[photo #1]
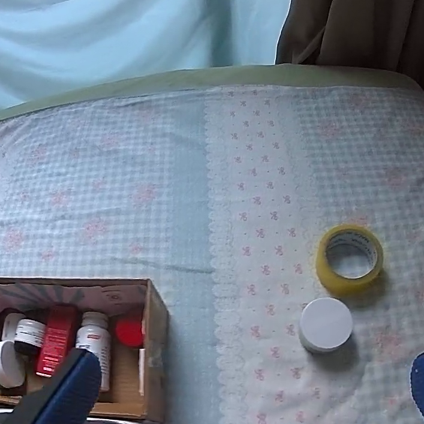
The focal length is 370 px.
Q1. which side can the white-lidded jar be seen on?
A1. right

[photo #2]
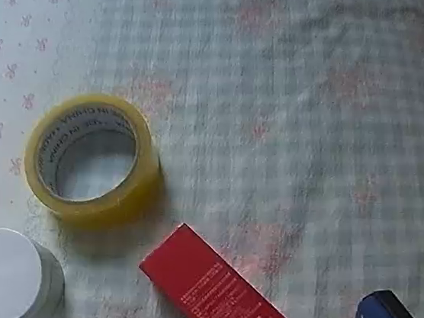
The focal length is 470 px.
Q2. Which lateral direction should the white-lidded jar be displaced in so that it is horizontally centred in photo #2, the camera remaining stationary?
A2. right

